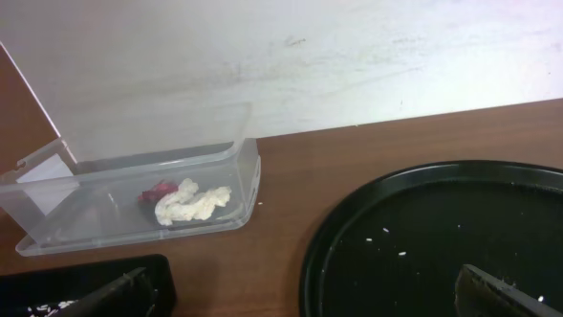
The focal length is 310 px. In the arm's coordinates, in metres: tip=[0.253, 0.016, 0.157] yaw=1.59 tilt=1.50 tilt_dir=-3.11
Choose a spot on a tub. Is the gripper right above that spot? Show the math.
Tub: at (57, 207)
Where the gripper would land: below the picture
Offset right in the picture ≈ -0.324 m
Offset up in the picture ≈ 0.237 m
Picture right, in the arm's axes = (cos(yaw), sin(yaw)) = (cos(1.59), sin(1.59)) = (-0.019, 1.000)
Picture up, in the arm's axes = (-sin(yaw), cos(yaw)) = (-1.000, -0.019)
Move = offset right · picture right + offset up · picture up = -0.324 · (-0.019, 1.000) + 0.237 · (-1.000, -0.019) = (-0.231, -0.329) m
Goal = tip + move = (0.253, 0.016) + (-0.231, -0.329) = (0.022, -0.313) m
Distance to move = √((-0.231)² + (-0.329)²) = 0.402 m
Lined up (within 0.02 m)? 0.402 ≥ 0.02, so no
